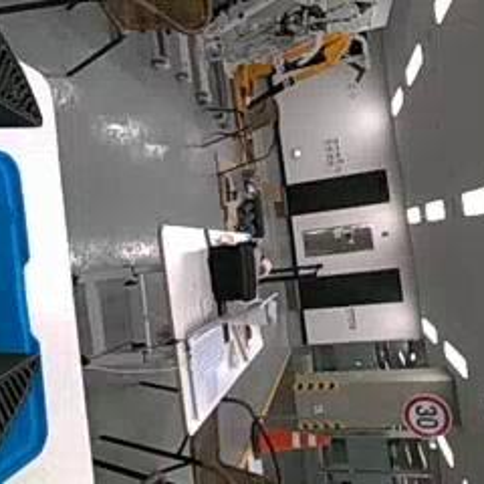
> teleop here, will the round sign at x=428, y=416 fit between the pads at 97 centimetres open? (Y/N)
Y
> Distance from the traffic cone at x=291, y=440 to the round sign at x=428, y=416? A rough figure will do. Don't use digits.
one hundred forty centimetres
